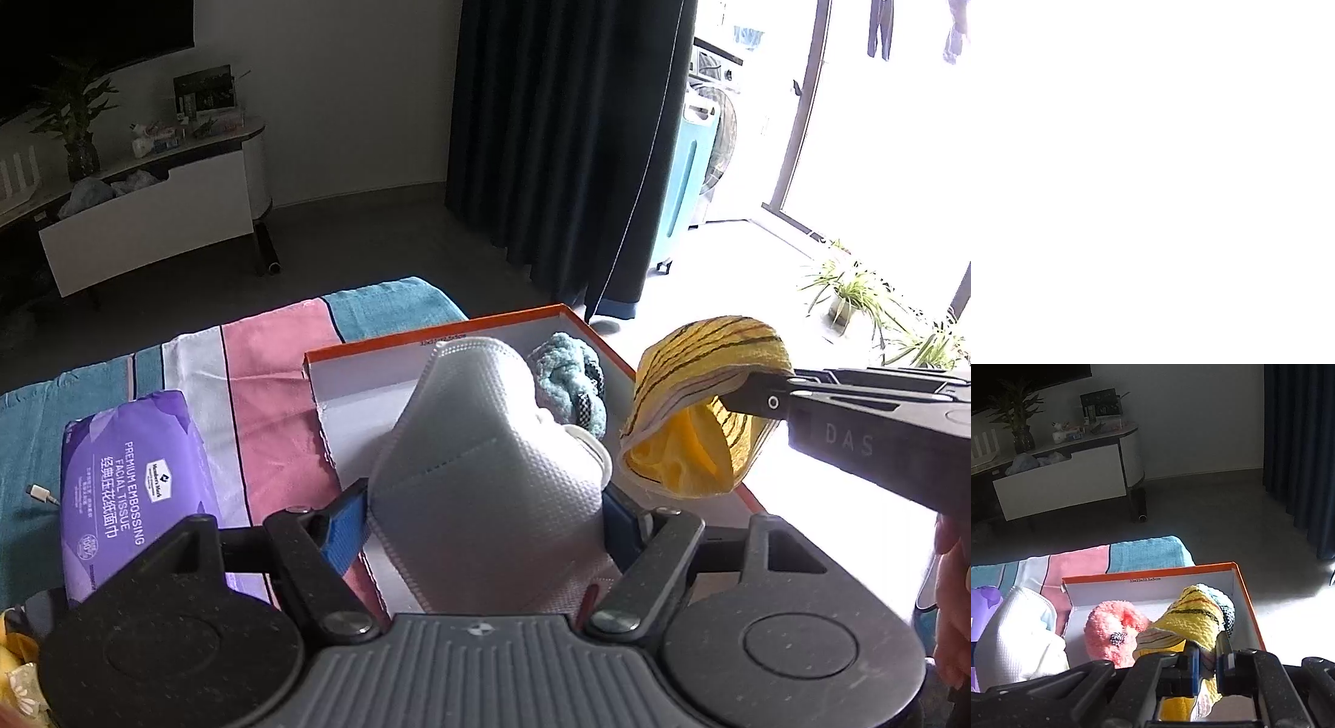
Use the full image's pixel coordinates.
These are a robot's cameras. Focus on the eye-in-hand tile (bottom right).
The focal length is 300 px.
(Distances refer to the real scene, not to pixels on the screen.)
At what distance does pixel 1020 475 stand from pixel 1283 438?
1191 millimetres

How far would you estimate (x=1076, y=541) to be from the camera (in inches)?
55.78

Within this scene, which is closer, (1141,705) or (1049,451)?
(1141,705)

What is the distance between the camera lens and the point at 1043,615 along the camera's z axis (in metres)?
0.18

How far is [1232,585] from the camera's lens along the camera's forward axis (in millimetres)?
364

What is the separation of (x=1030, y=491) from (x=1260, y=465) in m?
1.27

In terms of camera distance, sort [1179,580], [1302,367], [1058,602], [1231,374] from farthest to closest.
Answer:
[1231,374], [1302,367], [1058,602], [1179,580]

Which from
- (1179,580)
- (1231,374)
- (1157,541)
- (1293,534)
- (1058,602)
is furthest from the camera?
(1231,374)

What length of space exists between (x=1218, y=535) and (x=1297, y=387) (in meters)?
0.73

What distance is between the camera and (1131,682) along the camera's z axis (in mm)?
75

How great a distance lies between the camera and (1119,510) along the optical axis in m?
1.61

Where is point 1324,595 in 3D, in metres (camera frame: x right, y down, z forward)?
(0.577, 0.164, 0.893)

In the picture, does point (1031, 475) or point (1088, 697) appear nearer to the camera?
point (1088, 697)

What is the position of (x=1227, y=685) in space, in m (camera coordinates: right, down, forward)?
(0.024, 0.046, 0.091)

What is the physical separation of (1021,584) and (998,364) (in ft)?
4.65

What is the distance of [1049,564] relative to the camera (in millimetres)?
516

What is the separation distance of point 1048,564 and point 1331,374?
3.176 feet

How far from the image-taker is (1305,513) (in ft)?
3.69

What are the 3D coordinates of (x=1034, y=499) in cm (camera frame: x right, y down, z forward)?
(-53.7, -20.9, 127.7)

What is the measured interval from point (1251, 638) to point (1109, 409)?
1.44 meters

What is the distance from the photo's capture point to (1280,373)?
1.15 metres

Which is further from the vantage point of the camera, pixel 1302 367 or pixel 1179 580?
pixel 1302 367

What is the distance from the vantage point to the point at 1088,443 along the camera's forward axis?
1241 millimetres
